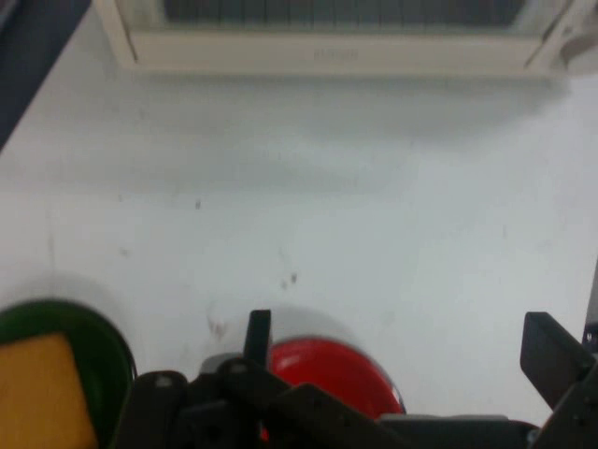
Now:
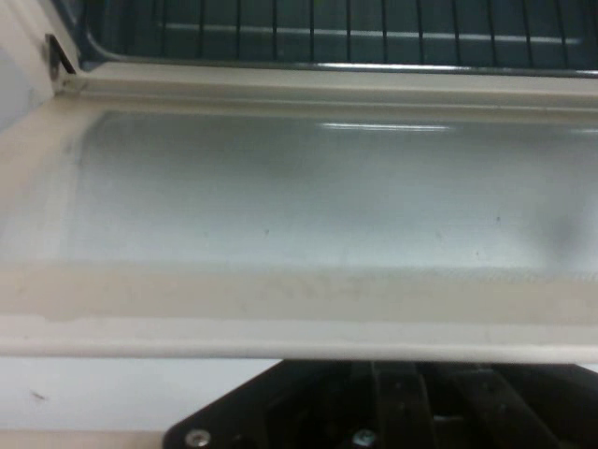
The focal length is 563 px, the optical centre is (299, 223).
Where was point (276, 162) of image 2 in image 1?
[266, 102]
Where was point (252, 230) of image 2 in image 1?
[253, 144]
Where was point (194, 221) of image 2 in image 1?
[215, 139]
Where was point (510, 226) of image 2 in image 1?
[418, 139]
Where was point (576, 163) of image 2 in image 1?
[461, 100]
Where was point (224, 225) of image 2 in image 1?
[235, 141]
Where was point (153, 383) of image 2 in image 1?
[195, 233]
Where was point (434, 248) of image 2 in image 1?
[369, 153]
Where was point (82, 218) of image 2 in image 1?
[144, 138]
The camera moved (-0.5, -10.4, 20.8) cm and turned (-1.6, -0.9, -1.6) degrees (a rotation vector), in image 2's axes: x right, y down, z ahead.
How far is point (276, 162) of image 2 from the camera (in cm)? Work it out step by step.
In image 1: (266, 102)
Lens distortion: small
With the camera's turn undone = (266, 102) rotated by (1.6, 0.9, 1.6) degrees = (278, 85)
Parallax in y = 85 - 162 = -77 px
Pixels from centre = 85 - 223 = -138 px
Depth = (focal length × move down - pixels from centre × move ahead) / parallax = (563 × (-10.4) - (-138) × 20.8) / (-77) = (-5855.2 - (-2870.4)) / (-77) = -2984.8 / (-77) = 38.8 cm
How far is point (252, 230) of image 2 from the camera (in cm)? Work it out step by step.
In image 1: (253, 144)
Lens distortion: small
With the camera's turn undone = (253, 144) rotated by (1.6, 0.9, 1.6) degrees = (264, 127)
Parallax in y = 127 - 230 = -103 px
Pixels from centre = 127 - 223 = -96 px
Depth = (focal length × move down - pixels from centre × move ahead) / parallax = (563 × (-10.4) - (-96) × 20.8) / (-103) = (-5855.2 - (-1996.8)) / (-103) = -3858.4 / (-103) = 37.5 cm
